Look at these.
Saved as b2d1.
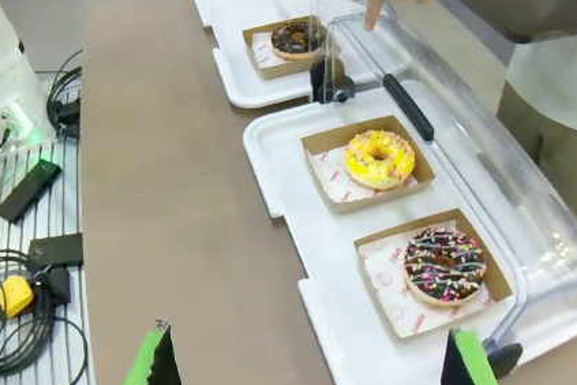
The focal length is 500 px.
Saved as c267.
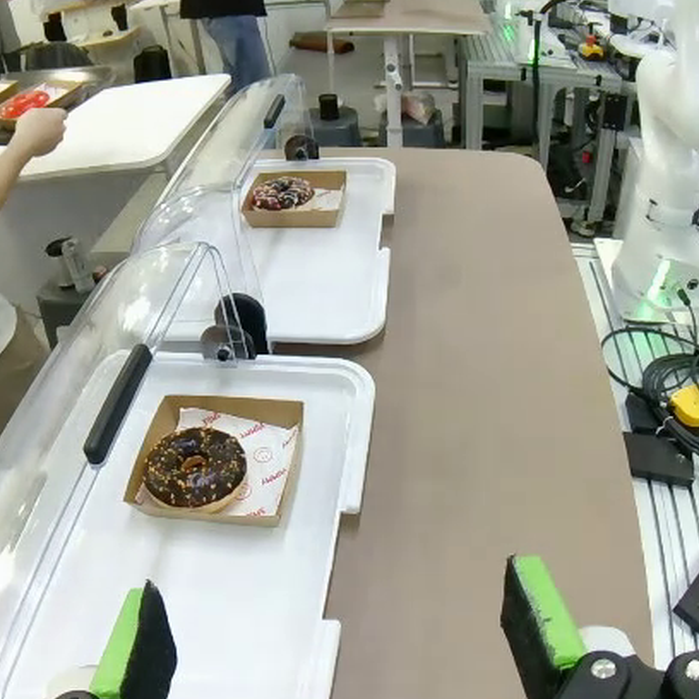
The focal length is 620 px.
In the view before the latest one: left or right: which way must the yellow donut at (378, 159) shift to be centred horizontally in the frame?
left

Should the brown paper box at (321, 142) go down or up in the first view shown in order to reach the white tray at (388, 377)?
down

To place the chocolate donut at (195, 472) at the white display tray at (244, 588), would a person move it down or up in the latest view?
down

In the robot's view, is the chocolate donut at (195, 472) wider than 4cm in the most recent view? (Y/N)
Y

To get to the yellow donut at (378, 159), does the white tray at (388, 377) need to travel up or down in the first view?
up

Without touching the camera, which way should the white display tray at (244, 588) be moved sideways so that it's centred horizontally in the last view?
right

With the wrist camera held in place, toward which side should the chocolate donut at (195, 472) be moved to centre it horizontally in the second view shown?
right

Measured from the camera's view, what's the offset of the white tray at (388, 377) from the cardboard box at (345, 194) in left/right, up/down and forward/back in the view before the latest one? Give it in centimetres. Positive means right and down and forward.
[+2.9, +19.1, -15.0]

